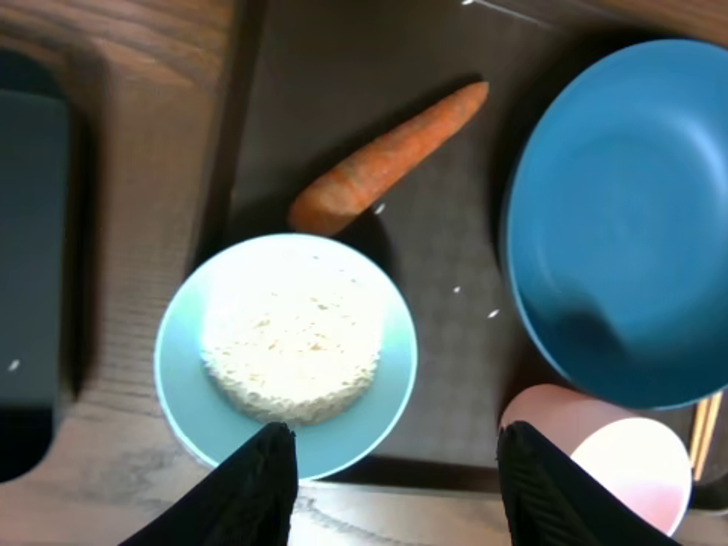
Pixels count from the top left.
Query: What is the distance between the spot at (639,431) and the pale-teal bowl at (193,378), measured point to point in centimetres? Roughly is fine.
Result: roughly 22 centimetres
Query: What's the distance to the spot at (639,431) from the camera position in centimetres? Roughly is fine.
Result: 23 centimetres or so.
Query: Now determine: the spot at (216,480) or the spot at (40,501), which is farther from the camera?
Result: The spot at (40,501), by depth.
